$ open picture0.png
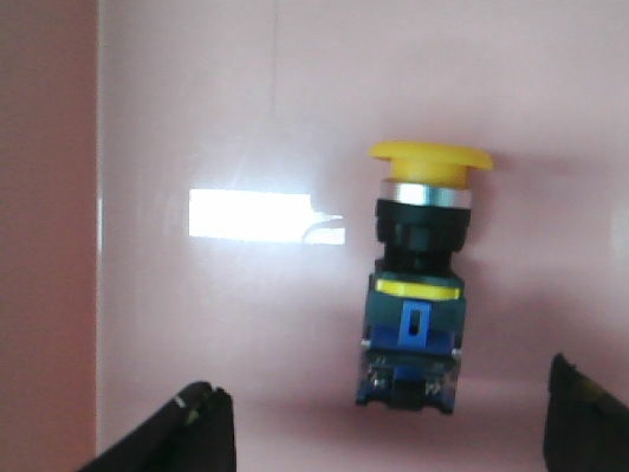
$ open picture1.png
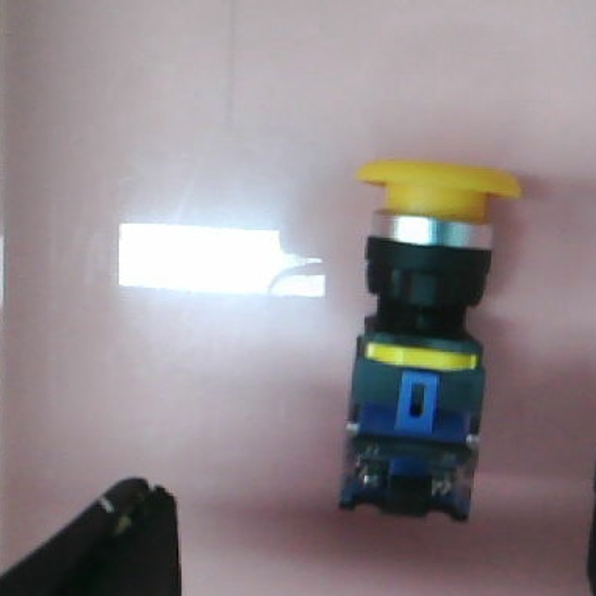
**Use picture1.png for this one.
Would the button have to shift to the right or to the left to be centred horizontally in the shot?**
left

